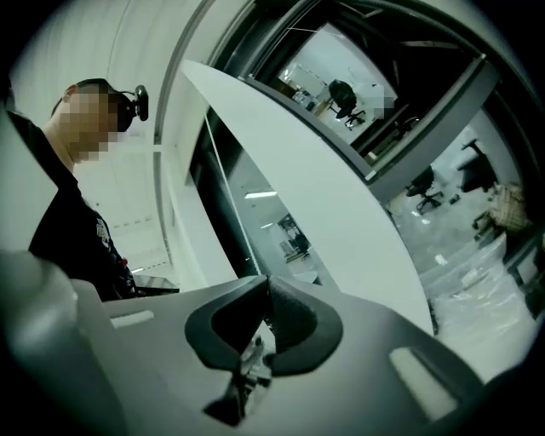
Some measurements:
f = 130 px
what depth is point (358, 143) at Around 29.3 inches.
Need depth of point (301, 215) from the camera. Around 6.1 inches.
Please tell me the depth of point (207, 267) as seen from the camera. Around 28.1 inches.
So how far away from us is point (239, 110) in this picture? Around 7.5 inches.
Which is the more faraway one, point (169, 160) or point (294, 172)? Point (169, 160).
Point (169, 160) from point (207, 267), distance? Around 40.7 inches.
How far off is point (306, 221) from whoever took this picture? Around 6.0 inches.
